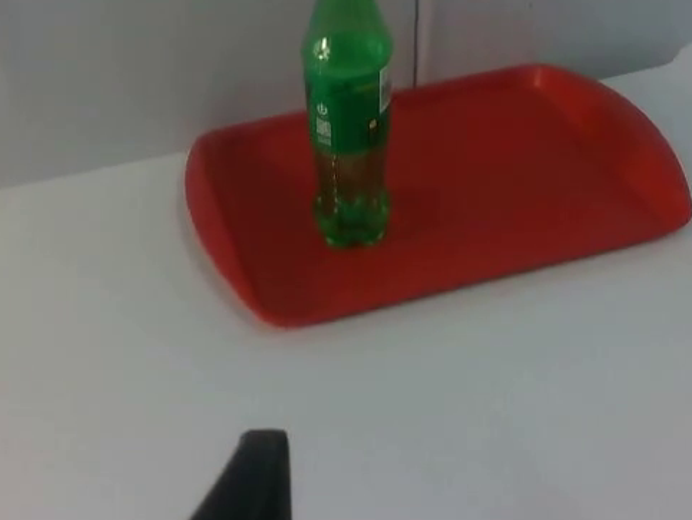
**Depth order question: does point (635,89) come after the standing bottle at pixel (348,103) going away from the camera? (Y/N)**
Y

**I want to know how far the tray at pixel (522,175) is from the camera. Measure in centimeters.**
74.2 centimeters

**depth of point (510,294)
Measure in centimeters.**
63.9 centimeters

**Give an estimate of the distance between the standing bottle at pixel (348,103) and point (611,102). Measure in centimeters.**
30.6 centimeters

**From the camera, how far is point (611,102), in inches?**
30.8 inches

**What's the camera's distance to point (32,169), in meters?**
0.743 meters

